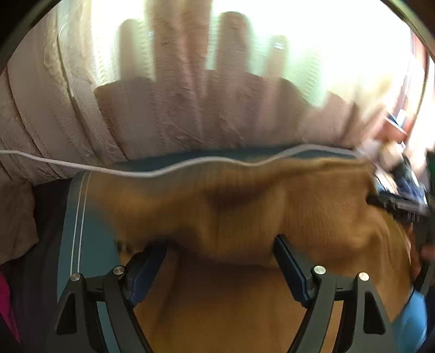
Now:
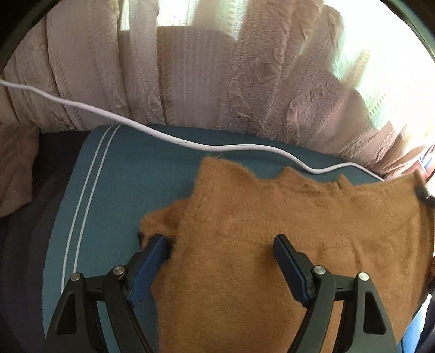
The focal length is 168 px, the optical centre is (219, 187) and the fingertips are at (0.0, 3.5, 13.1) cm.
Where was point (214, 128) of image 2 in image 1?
[165, 154]
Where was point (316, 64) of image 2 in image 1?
[231, 71]
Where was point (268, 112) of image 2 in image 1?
[199, 129]
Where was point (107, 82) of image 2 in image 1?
[74, 139]
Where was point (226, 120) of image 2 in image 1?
[171, 145]
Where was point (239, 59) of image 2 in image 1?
[160, 95]
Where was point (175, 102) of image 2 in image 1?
[128, 142]
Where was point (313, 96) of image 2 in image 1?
[239, 100]
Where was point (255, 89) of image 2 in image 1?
[181, 115]
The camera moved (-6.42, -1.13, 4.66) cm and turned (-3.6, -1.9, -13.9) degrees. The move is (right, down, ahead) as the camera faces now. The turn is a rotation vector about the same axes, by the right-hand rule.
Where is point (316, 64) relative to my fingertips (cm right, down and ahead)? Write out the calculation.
In image 1: (231, 71)
Lens distortion: too large to triangulate
Depth by eye ≈ 15.4 cm
Right of the camera ≈ 13.5 cm
Down from the camera ≈ -17.1 cm
From the fingertips = (right, down, depth) - fingertips = (13.5, -17.1, 15.4) - (0.0, 3.5, 13.1) = (13.5, -20.6, 2.3) cm
Between the fingers? no
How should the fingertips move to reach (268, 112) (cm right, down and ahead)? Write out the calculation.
In image 1: (199, 129)
Lens distortion: too large to triangulate
Depth by eye ≈ 21.5 cm
Right of the camera ≈ 7.1 cm
Down from the camera ≈ -10.8 cm
From the fingertips = (right, down, depth) - fingertips = (7.1, -10.8, 21.5) - (0.0, 3.5, 13.1) = (7.1, -14.3, 8.4) cm
Between the fingers? no
